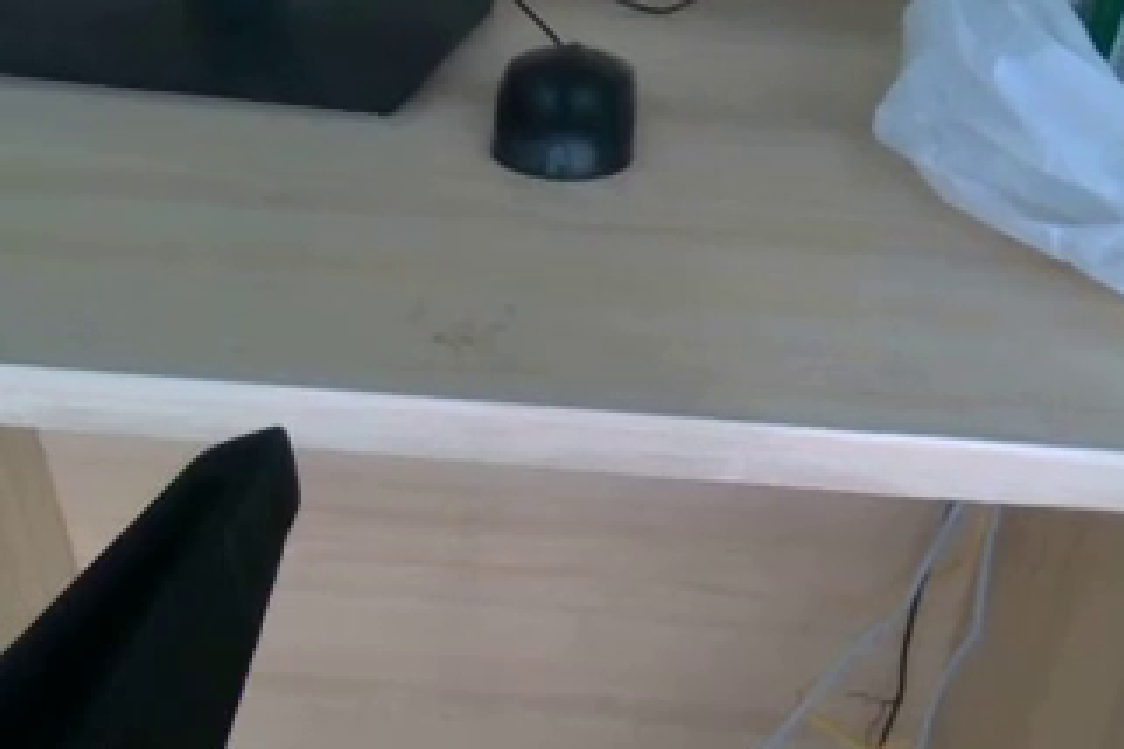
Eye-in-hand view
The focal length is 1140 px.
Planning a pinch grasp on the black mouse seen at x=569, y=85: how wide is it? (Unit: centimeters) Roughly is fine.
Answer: about 5 cm
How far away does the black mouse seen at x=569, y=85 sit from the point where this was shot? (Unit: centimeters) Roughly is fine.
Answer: about 39 cm
